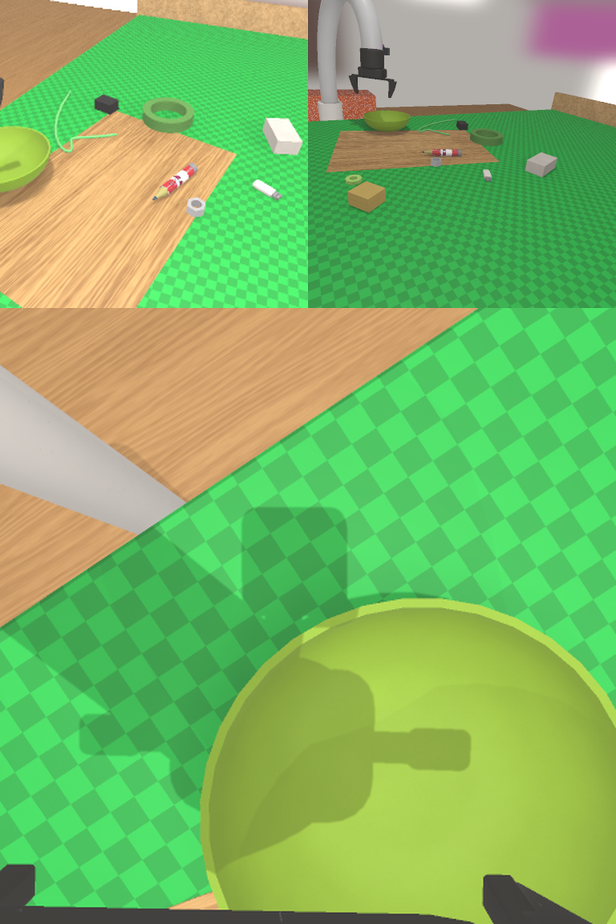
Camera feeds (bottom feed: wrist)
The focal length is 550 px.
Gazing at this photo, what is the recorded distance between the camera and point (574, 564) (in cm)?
22.4

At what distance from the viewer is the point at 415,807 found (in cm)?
22.3

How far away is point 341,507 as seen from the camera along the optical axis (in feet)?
0.740

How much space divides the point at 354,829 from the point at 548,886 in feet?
0.247

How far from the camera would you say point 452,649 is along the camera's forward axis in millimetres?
208

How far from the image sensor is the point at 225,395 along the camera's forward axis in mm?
1144

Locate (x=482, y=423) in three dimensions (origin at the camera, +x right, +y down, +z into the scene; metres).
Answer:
(0.072, -0.079, 0.223)

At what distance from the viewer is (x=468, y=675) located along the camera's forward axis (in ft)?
0.703

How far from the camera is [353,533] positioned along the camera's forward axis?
226 millimetres

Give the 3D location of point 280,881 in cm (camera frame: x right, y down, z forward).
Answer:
(-1.1, 10.1, 21.0)

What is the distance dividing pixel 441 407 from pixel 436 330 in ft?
3.479

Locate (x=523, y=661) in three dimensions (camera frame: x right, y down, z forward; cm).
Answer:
(7.9, 1.7, 19.8)

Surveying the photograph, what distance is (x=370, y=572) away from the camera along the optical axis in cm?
22.6

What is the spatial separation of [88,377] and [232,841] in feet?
3.920

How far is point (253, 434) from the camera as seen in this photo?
1145 mm

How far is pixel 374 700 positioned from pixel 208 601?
0.262 feet

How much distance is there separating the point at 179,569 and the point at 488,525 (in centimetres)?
12.9
